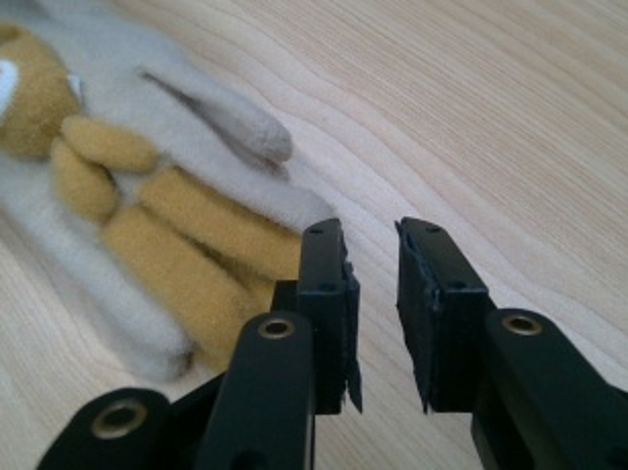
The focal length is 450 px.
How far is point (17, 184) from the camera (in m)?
0.162
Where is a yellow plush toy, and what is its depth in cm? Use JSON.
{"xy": [205, 252], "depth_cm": 15.5}
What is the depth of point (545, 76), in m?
0.217
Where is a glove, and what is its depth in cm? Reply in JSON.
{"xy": [129, 172], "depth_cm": 14.8}
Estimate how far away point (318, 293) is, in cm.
7.4
